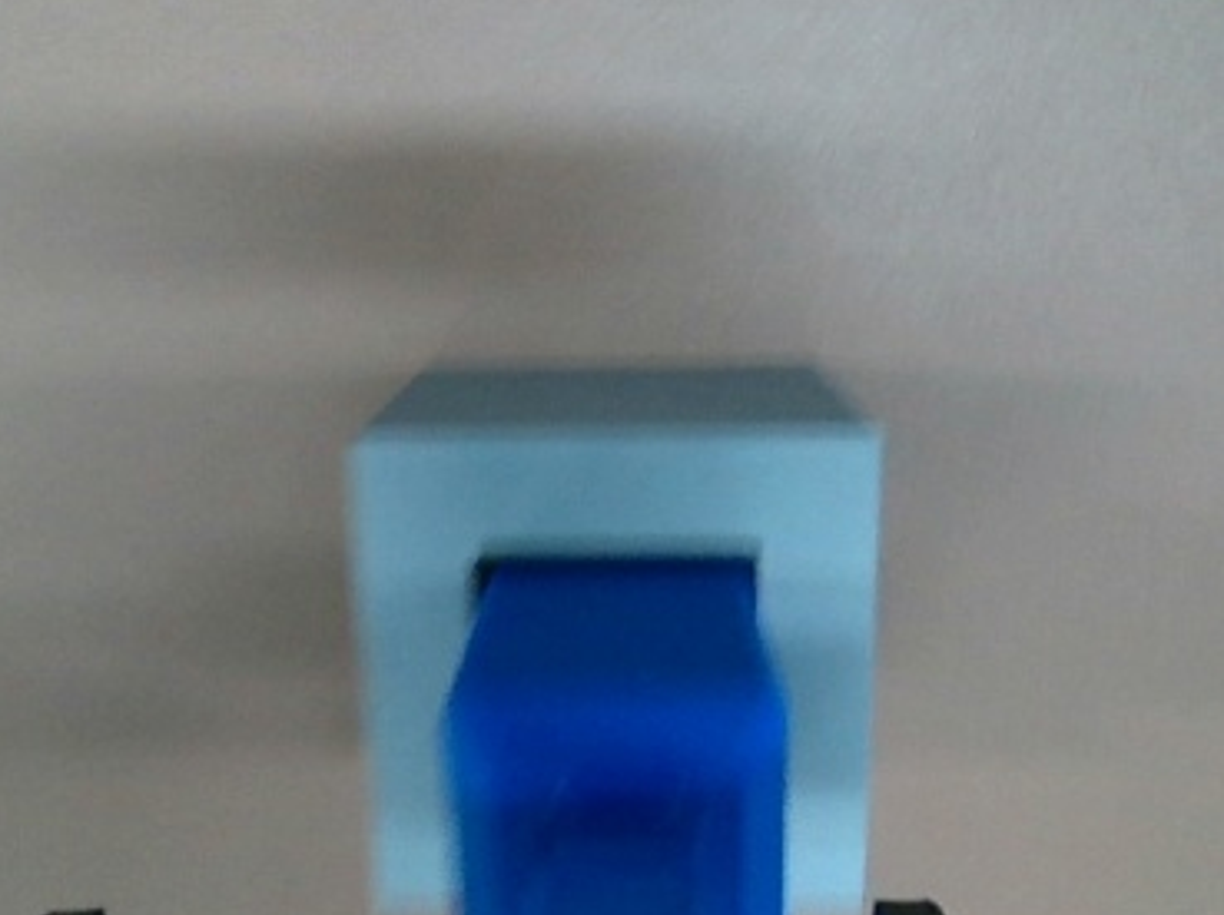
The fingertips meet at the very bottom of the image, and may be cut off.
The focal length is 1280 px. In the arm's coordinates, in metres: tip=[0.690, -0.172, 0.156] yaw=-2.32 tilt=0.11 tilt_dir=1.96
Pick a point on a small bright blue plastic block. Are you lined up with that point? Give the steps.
Small bright blue plastic block: pixel (618, 701)
Going straight down, the gripper lands at: (521, 815)
Offset right in the image ≈ 0.013 m
Offset up in the image ≈ 0.015 m
Image right, in the arm's axes = (cos(yaw), sin(yaw)) = (cos(-2.32), sin(-2.32)) = (-0.681, -0.732)
Image up, in the arm's axes = (-sin(yaw), cos(yaw)) = (0.732, -0.681)
Move = offset right * image right + offset up * image up = 0.013 * (-0.681, -0.732) + 0.015 * (0.732, -0.681) = (0.002, -0.020) m
New position = tip + move = (0.690, -0.172) + (0.002, -0.020) = (0.692, -0.192) m
Length of the move = sqrt(0.002^2 + (-0.020)^2) = 0.02010 m
Lined up (within 0.02 m)? 0.02010 >= 0.02, so no
